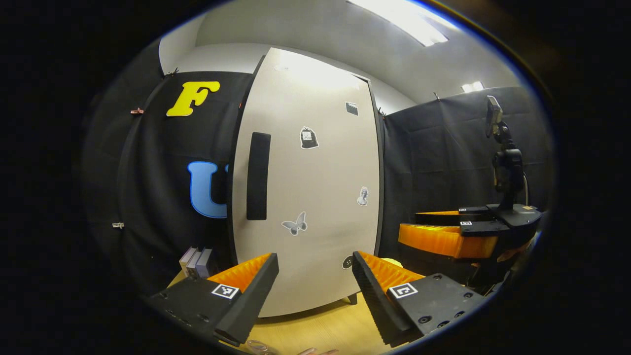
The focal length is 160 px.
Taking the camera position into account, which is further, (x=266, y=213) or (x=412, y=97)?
(x=412, y=97)

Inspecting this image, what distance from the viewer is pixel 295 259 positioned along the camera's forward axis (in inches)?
12.18

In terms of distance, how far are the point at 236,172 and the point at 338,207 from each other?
0.794ft

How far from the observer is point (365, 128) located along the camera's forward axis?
407 millimetres

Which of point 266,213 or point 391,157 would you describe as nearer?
point 266,213

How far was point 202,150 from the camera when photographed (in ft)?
2.08

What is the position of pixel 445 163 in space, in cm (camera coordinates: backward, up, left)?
(-84.0, 13.4, -95.6)

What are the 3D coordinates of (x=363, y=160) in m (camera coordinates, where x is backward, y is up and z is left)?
(-0.395, 0.056, -0.130)

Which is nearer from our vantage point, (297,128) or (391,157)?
(297,128)

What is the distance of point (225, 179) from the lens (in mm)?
675

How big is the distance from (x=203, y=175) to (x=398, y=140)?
147.1cm

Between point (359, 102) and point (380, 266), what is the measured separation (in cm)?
47.5

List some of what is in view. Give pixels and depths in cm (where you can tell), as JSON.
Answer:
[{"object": "wooden table", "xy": [325, 328]}, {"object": "cabinet door", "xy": [315, 187], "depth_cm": 34.4}]

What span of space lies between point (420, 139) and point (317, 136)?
1127mm

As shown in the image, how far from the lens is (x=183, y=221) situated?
0.54 metres

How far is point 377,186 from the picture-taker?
407 millimetres

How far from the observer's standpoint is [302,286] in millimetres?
304

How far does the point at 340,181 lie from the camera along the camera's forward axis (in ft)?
1.20
